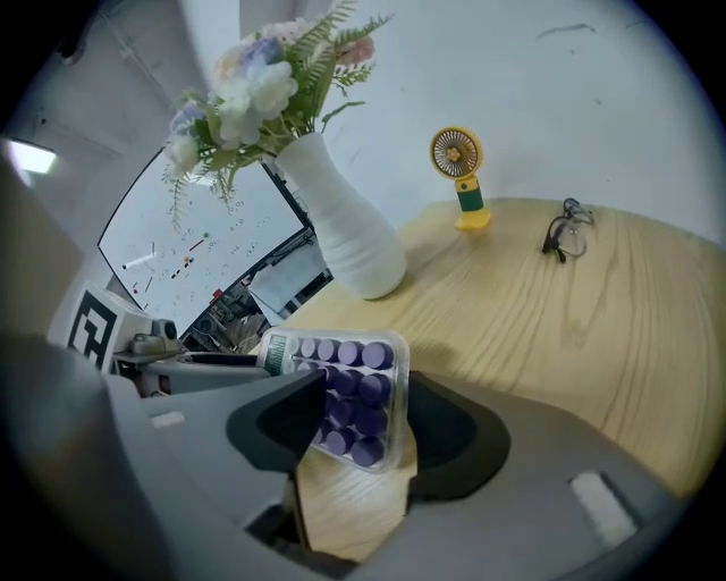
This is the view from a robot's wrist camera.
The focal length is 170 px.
Q: Report the depth value at the small yellow fan at pixel <458, 170>. (in cm) Just the number.
A: 19.7
Q: what's the gap in depth from point <500, 221> to point <275, 295>
(in cm) Just the number.
A: 71.4
Q: Quick one: depth of point <482, 283> in cm? Just the number.
A: 15.4
Q: At what distance from the camera does point <395, 302> appear in cm? Just the number.
A: 20.2
Q: Give the 3D distance separating point <371, 428> and the small yellow fan at pixel <458, 170>. (in cm) Just the number.
A: 30.1
Q: Distance of point <395, 302> relative to point <378, 292> in cm? Just the number.
A: 2.4
Q: Looking at this photo, is point <371, 428> or point <395, 294> farther from where the picture was taken?
A: point <395, 294>
